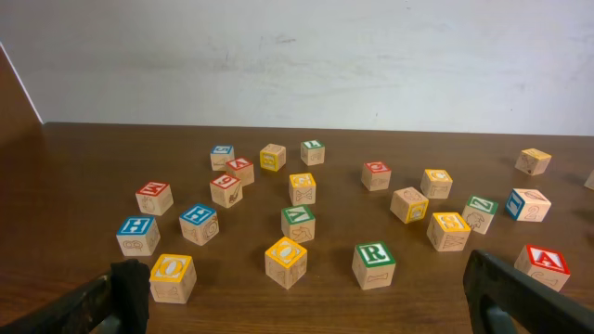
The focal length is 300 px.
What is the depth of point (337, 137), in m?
0.590
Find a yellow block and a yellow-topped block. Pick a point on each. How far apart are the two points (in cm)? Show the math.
Yellow block: pixel (174, 277), depth ~ 26.4 cm
Yellow-topped block: pixel (285, 262), depth ~ 28.1 cm
Offset across the image ~ 9.8 cm
Depth offset = 28.1 - 26.4 = 1.7 cm
Total distance = sqrt(offset across the image**2 + depth offset**2) = sqrt(9.8**2 + 1.7**2) = 9.9 cm
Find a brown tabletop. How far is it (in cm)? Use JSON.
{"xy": [83, 159], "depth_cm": 51.1}
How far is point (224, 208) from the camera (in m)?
0.397
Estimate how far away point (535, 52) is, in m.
0.537
